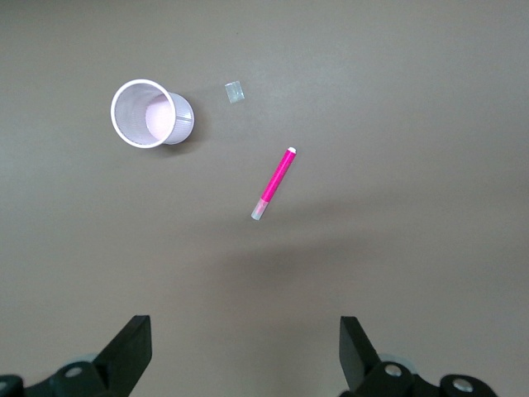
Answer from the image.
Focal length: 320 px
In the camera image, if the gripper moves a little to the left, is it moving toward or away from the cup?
Toward
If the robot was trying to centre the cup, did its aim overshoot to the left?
No
